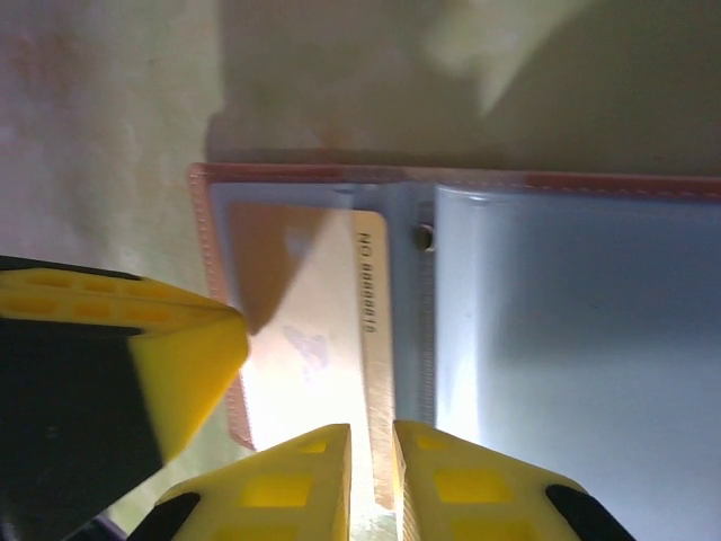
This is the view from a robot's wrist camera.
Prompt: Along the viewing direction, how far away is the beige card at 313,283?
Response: Close to 0.116 m.

